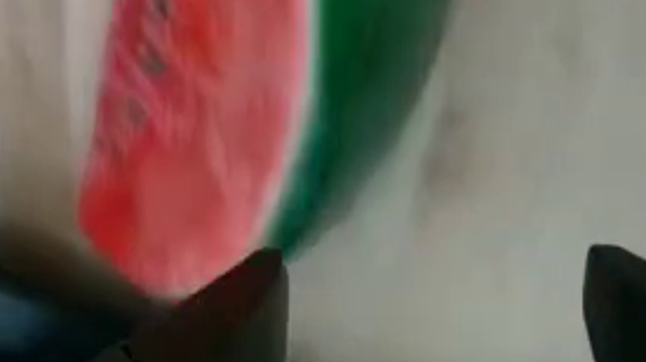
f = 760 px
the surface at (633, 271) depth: 9.5cm.
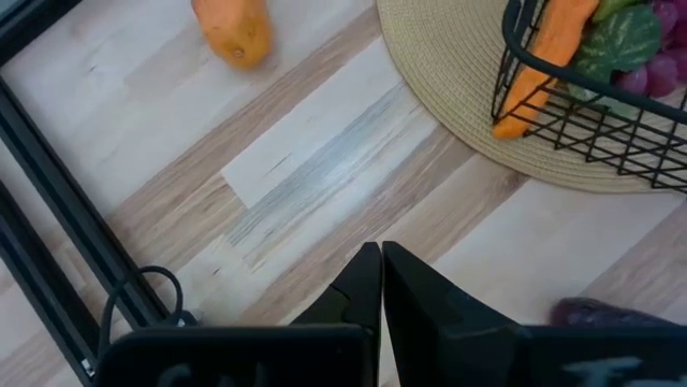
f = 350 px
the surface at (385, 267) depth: 8.9cm.
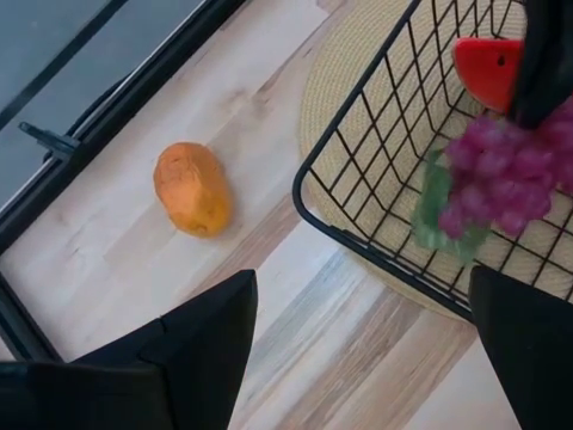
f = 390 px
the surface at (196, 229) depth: 34.1cm.
